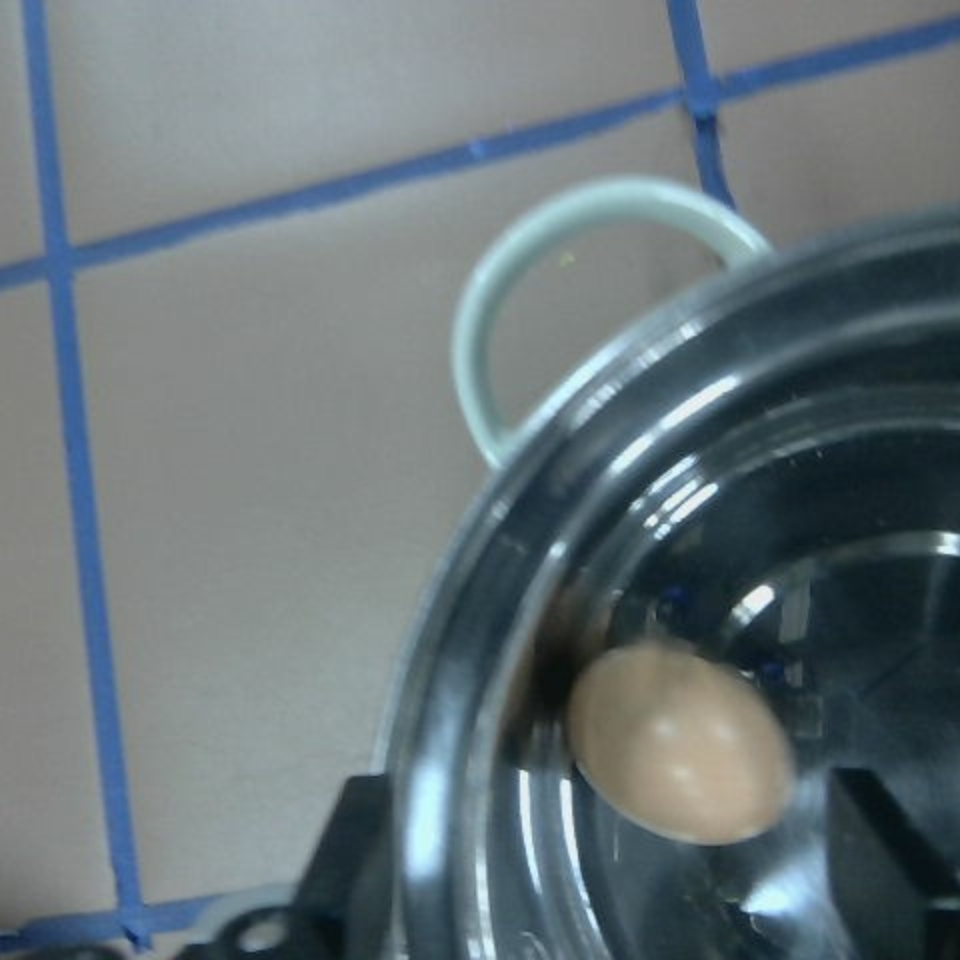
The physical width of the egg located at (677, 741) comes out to 1.7 in.
